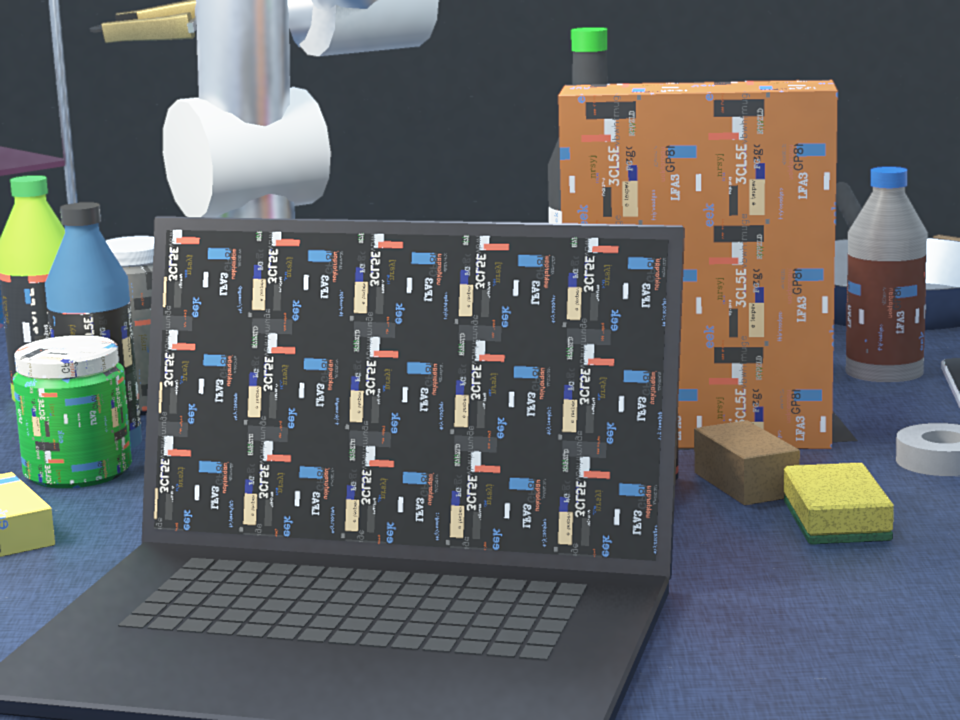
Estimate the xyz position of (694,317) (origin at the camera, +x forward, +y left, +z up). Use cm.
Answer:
(141.8, -16.3, 3.2)

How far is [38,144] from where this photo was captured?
507.4 cm

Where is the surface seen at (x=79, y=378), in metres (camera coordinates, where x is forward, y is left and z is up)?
(1.385, 0.297, -0.014)

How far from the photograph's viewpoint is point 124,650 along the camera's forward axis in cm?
108.5

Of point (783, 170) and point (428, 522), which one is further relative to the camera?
point (783, 170)

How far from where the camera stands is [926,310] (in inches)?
68.78

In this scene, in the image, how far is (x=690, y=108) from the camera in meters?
1.376

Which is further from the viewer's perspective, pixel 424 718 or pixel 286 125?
pixel 286 125

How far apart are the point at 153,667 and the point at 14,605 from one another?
0.169 meters

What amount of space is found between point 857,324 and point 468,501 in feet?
1.762

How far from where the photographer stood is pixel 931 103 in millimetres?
4909

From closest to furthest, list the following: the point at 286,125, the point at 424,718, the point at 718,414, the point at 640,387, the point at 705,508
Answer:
1. the point at 424,718
2. the point at 640,387
3. the point at 705,508
4. the point at 718,414
5. the point at 286,125

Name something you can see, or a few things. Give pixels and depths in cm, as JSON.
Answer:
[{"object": "jar", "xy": [71, 412], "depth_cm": 138.5}]

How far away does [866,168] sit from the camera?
16.287ft

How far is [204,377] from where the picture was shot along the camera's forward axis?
1247mm

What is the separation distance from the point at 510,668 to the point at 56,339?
556 millimetres

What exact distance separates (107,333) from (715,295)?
0.472 meters

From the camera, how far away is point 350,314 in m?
1.222
